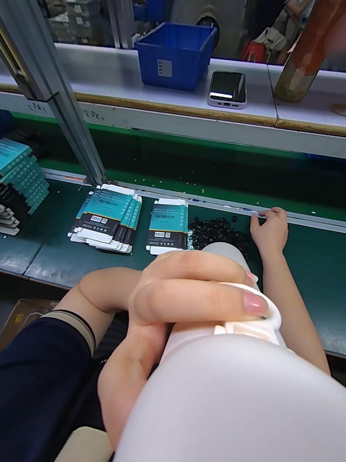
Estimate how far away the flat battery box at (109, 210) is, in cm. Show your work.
Endpoints: (117, 186), (90, 240)
True size ≈ 15.9 cm
Apparent size = √((117 − 90)² + (240 − 186)²) = 60 px
Focal length ≈ 170 px
Distance = focal length × true size ÷ apparent size = 170 × 15.9 ÷ 60 = 45.0 cm
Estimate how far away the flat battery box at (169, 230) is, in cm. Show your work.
Endpoints: (164, 198), (164, 253)
True size ≈ 14.8 cm
Apparent size = 253 − 198 = 55 px
Distance = focal length × true size ÷ apparent size = 170 × 14.8 ÷ 55 = 45.7 cm
